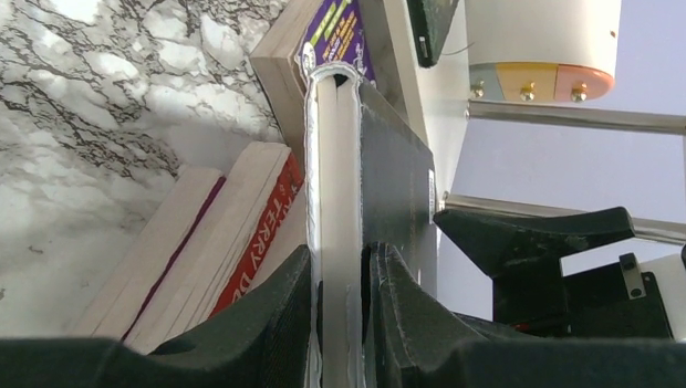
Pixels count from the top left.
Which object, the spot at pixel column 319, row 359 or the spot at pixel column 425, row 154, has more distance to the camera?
the spot at pixel column 425, row 154
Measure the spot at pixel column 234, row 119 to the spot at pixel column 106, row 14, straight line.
9.9 cm
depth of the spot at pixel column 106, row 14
20.3 cm
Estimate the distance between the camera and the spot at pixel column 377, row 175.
15.5 cm
